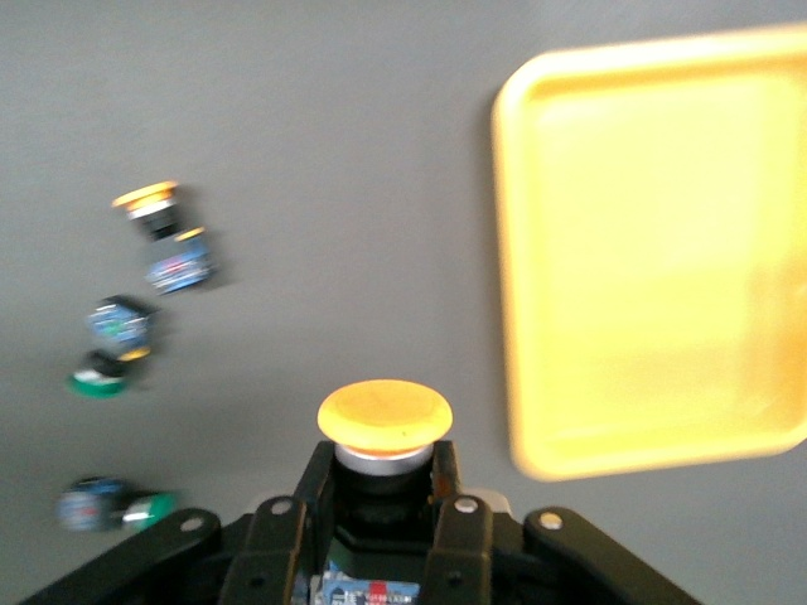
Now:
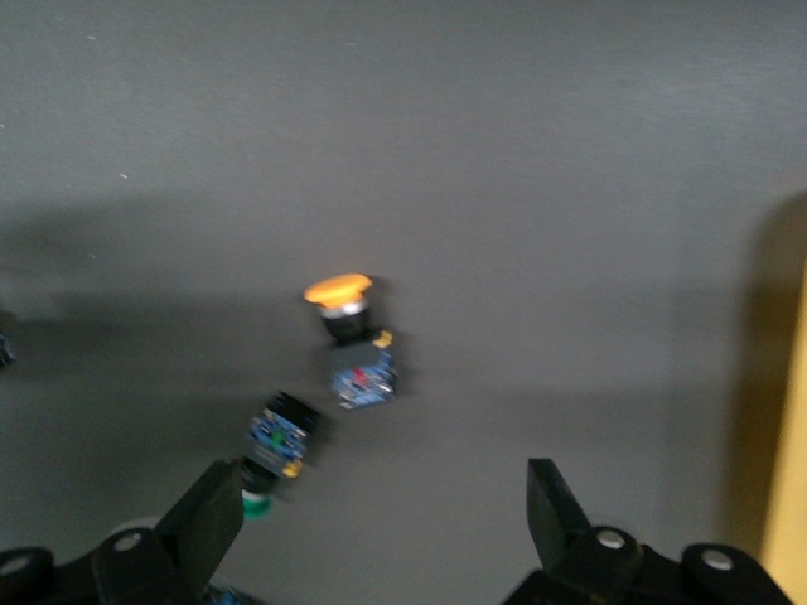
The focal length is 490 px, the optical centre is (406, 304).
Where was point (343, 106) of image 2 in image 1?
[130, 40]
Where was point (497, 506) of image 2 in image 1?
[318, 371]
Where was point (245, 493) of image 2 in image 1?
[94, 378]
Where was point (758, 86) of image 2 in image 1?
[456, 0]
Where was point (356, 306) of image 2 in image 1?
[162, 206]
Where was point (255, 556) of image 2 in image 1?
[123, 445]
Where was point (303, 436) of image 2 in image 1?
[137, 323]
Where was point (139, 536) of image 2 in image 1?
on the gripper
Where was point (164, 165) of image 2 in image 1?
out of view
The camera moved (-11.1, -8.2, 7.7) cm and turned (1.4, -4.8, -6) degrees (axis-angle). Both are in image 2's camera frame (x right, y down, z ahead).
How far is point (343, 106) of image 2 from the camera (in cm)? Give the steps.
In image 1: (130, 40)
Lens distortion: small
With the camera's turn undone = (130, 40) rotated by (-1.4, 4.8, 6) degrees = (211, 41)
Disparity in x = 211 - 343 = -132 px
Pixels from centre = 211 - 406 = -195 px
Depth = (focal length * move right - pixels from centre * move ahead) / disparity = (490 * (-11.1) - (-195) * 7.7) / (-132) = (-5439 - (-1501.5)) / (-132) = -3937.5 / (-132) = 29.8 cm
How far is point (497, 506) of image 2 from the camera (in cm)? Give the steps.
In image 1: (318, 371)
Lens distortion: small
With the camera's turn undone = (318, 371) rotated by (-1.4, 4.8, 6) degrees = (352, 375)
Disparity in x = 352 - 497 = -145 px
Pixels from centre = 352 - 406 = -54 px
Depth = (focal length * move right - pixels from centre * move ahead) / disparity = (490 * (-11.1) - (-54) * 7.7) / (-145) = (-5439 - (-415.8)) / (-145) = -5023.2 / (-145) = 34.6 cm
